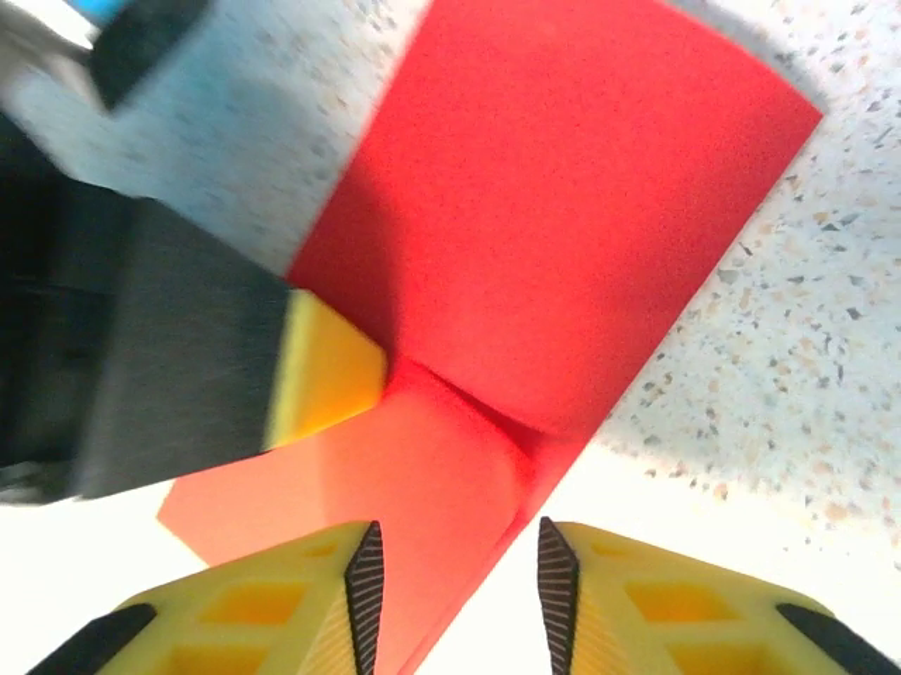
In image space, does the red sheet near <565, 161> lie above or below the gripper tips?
Above

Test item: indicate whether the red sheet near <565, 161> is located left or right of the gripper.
Right

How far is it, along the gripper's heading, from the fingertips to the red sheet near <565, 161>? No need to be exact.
8 cm

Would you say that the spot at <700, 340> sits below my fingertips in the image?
No

